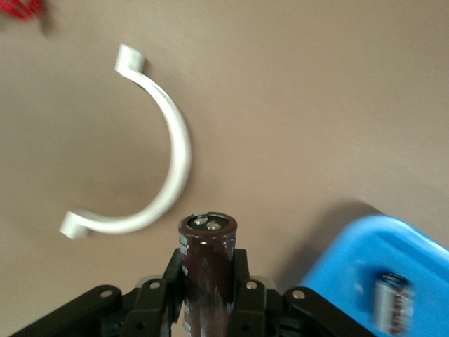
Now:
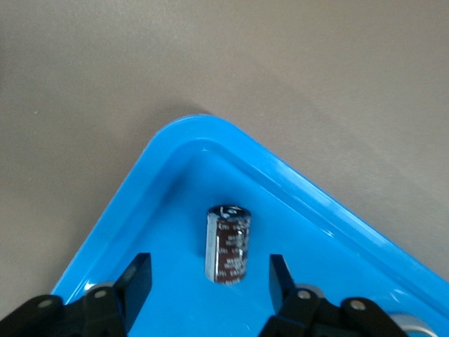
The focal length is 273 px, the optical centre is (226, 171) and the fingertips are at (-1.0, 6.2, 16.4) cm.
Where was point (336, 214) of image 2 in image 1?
out of view
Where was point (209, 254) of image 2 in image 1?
[378, 311]
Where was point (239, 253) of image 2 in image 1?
[404, 312]
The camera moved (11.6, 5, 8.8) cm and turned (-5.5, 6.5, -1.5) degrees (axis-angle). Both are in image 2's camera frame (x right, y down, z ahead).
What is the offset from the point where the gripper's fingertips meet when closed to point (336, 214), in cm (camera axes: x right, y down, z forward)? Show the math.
Same point in image 1: out of view, so can't triangulate
Estimated depth ≈ 16.8 cm
Right of the camera = (x − centre x) × depth / focal length = (336 − 226) × 16.8 / 273 = 6.8 cm
Down from the camera = (y − centre y) × depth / focal length = (214 − 171) × 16.8 / 273 = 2.6 cm
Offset = (right, down, depth) − fingertips = (6.8, 2.6, 16.8) − (-1.0, 6.2, 16.4) = (7.8, -3.6, 0.4) cm
Between the fingers? no
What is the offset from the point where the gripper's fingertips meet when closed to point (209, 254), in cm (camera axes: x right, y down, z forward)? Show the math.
Same point in image 1: (378, 311)
Lens distortion: small
With the camera's turn undone = (378, 311) rotated by (5.5, -6.5, 1.5) degrees = (331, 276)
Shift in x = 331 − 209 = 122 px
Pixels from centre = 331 − 226 = 105 px
Depth = (focal length × move right − pixels from centre × move ahead) / shift = (273 × 11.6 − 105 × 8.8) / 122 = (3166.8 − 924) / 122 = 2242.8 / 122 = 18.4 cm
Right of the camera = (x − centre x) × depth / focal length = (209 − 226) × 18.4 / 273 = -1.1 cm
Down from the camera = (y − centre y) × depth / focal length = (254 − 171) × 18.4 / 273 = 5.6 cm
Offset = (right, down, depth) − fingertips = (-1.1, 5.6, 18.4) − (-1.0, 6.2, 16.4) = (-0.1, -0.6, 2.0) cm
Between the fingers? no
